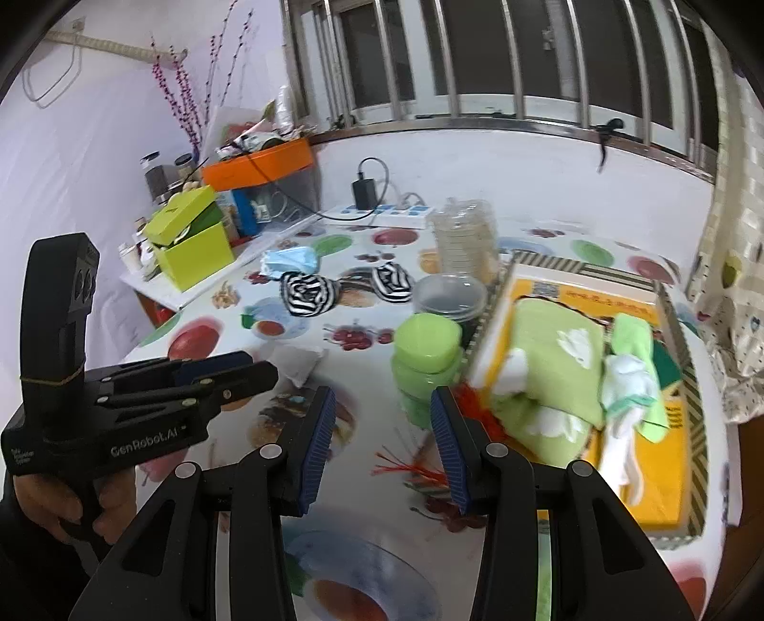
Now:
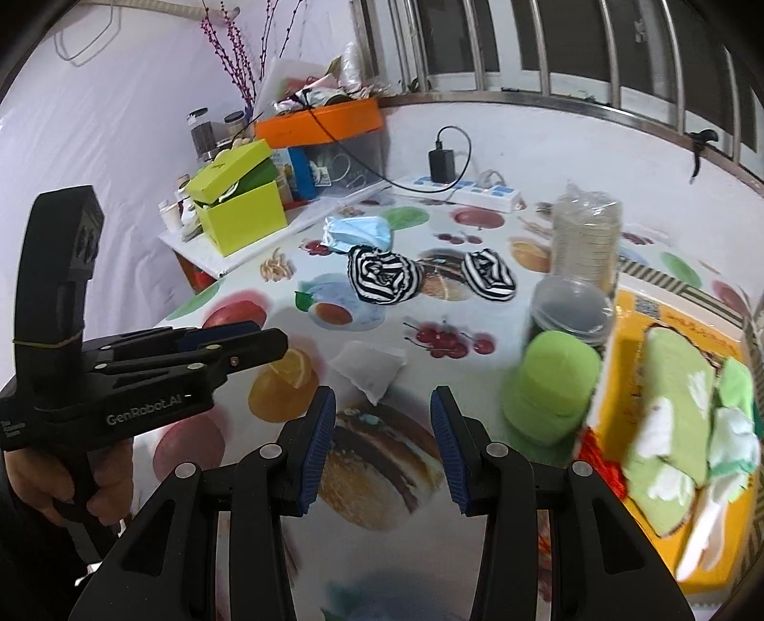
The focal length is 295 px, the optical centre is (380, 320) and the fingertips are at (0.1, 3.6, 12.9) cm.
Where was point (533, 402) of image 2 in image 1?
[407, 368]
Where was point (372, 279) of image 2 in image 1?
[299, 297]
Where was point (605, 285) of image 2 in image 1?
[483, 275]
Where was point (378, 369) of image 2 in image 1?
[302, 363]
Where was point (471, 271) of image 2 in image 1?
[376, 282]
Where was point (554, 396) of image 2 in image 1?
[421, 361]
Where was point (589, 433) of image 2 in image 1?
[467, 389]
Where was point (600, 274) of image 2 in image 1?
[475, 266]
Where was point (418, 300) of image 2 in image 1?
[336, 310]
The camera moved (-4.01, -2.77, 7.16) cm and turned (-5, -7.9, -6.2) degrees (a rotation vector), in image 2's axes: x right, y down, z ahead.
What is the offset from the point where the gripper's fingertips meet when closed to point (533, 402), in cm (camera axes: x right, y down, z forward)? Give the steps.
Same point in image 1: (407, 368)
Lens distortion: too large to triangulate
Depth ≈ 14.7 cm
Right of the camera ≈ 8.7 cm
Down from the camera ≈ 4.7 cm
Offset = (right, down, depth) − fingertips = (8.7, 4.7, 14.7) − (0.1, 3.6, 12.9) = (8.6, 1.1, 1.8) cm
If I closed now, would that point be between the fingertips? no
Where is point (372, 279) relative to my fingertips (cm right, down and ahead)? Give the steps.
Same point in image 1: (299, 297)
Lens distortion: too large to triangulate
Depth ≈ 30.7 cm
Right of the camera = (x − centre x) × depth / focal length = (372 − 380) × 30.7 / 295 = -0.8 cm
Down from the camera = (y − centre y) × depth / focal length = (279 − 320) × 30.7 / 295 = -4.3 cm
Offset = (right, down, depth) − fingertips = (-0.8, -4.3, 30.7) − (0.1, 3.6, 12.9) = (-0.9, -7.9, 17.8) cm
If I closed now, would that point be between the fingertips? no
